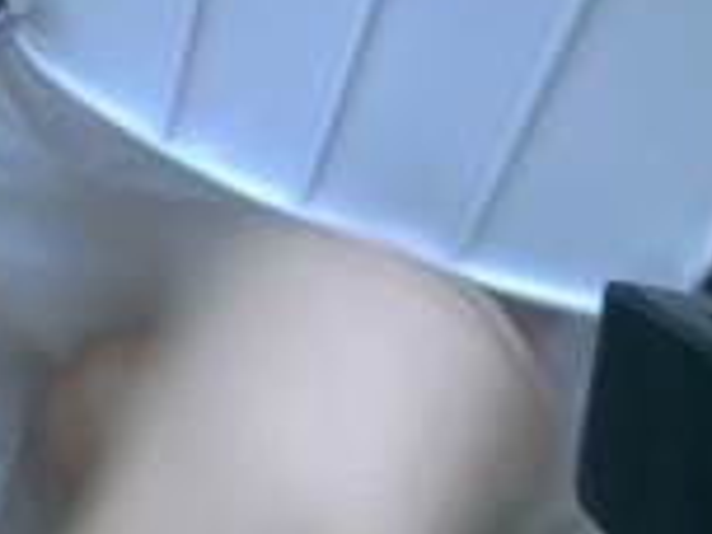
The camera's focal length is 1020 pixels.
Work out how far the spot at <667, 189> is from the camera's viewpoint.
Looking through the camera, the spot at <667, 189> is about 19.1 cm away.
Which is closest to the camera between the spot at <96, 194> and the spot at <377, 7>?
Depth-wise, of the spot at <96, 194> and the spot at <377, 7>, the nearer is the spot at <377, 7>.
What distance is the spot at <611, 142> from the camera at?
From the viewpoint of this photo, the spot at <611, 142> is 18.9 cm away.
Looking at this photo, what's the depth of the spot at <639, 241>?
The distance from the camera to the spot at <639, 241> is 20.0 cm.
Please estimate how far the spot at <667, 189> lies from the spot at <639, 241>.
A straight line from the spot at <667, 189> to the spot at <639, 241> would be 1.2 cm long.
